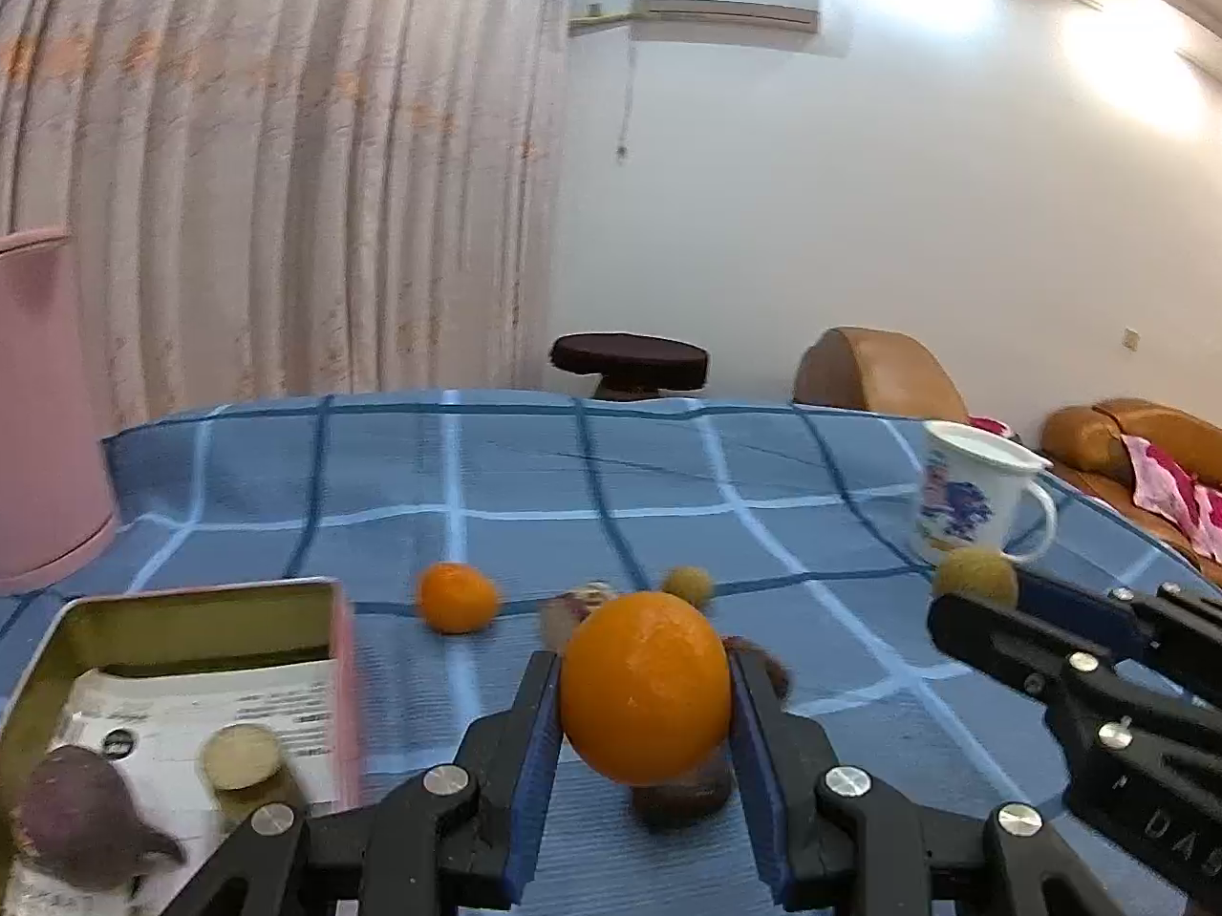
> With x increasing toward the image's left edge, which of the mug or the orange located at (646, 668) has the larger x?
The orange.
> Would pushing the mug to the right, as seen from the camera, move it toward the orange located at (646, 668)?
No.
